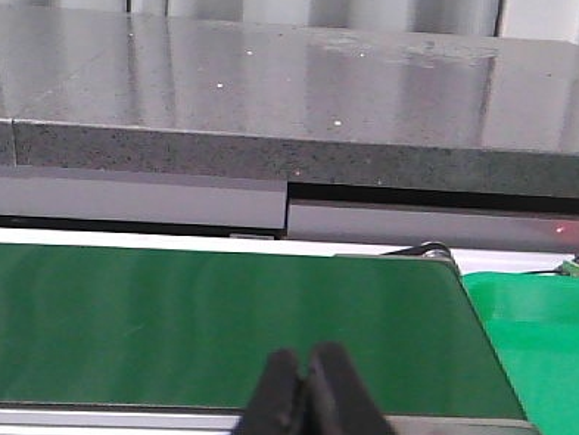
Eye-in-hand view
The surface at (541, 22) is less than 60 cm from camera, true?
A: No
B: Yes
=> A
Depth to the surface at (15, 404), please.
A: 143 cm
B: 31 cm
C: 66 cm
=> B
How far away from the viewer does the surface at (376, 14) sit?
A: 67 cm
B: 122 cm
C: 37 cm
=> B
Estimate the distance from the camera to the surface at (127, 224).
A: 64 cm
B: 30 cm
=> A
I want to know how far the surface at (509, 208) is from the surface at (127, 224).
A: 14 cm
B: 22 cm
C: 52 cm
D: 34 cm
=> D
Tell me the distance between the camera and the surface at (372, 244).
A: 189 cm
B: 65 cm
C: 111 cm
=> B
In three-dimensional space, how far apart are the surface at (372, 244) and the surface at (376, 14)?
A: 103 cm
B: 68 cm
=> B
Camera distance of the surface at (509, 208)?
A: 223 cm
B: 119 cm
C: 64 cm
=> C
